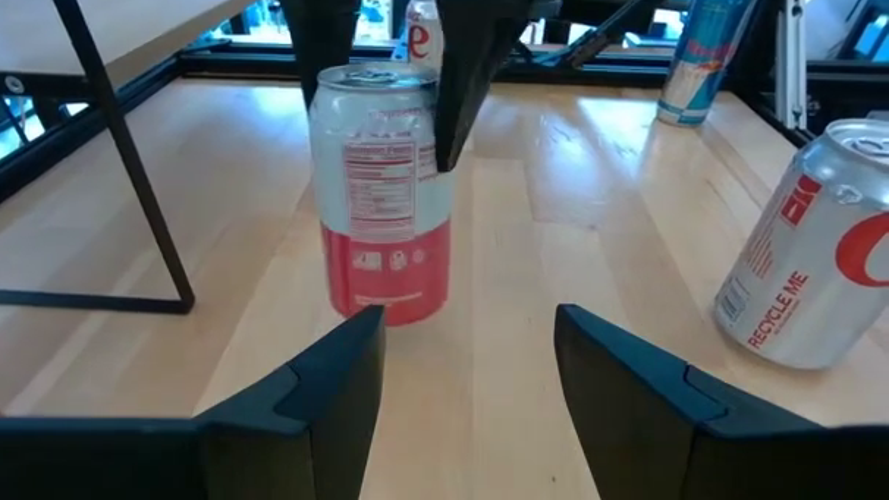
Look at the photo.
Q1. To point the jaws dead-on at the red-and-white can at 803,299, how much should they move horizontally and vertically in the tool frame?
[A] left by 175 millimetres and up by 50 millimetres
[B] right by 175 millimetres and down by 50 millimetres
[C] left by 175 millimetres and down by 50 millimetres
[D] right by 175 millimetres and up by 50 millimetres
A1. B

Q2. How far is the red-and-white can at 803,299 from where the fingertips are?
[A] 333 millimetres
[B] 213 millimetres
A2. B

